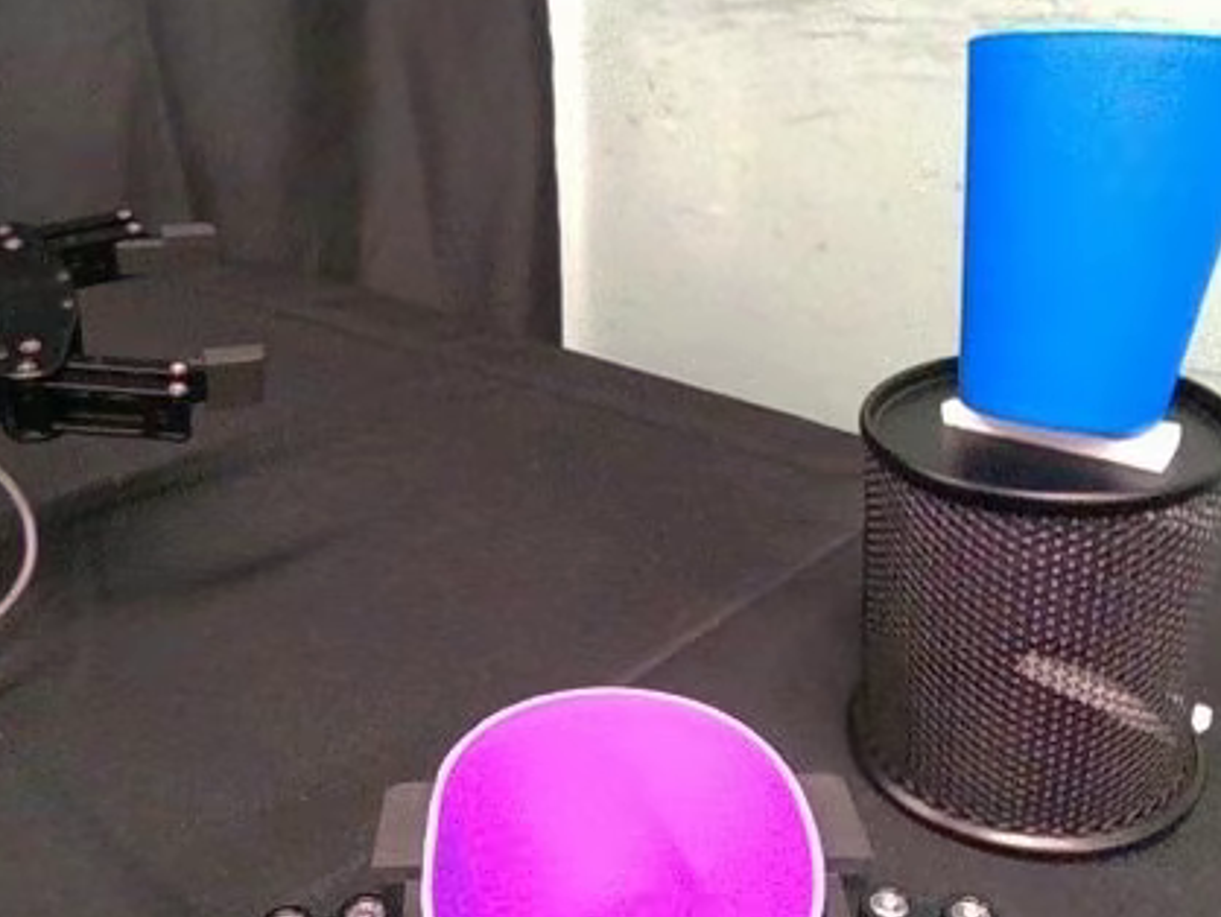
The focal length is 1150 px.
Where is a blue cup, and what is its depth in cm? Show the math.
Position in the image: (1111, 141)
Opposite edges: (1113, 434), (1129, 34)
Apparent size = sqrt((1129 - 1113)^2 + (434 - 34)^2) = 400 px
Physical size: about 8.2 cm
Depth = focal length * physical size / apparent size = 1150 * 8.2 / 400 = 23.6 cm
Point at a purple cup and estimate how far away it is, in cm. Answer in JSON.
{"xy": [626, 851], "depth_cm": 16.9}
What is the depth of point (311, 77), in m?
0.866
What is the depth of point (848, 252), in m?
0.827
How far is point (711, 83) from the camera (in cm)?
86.7
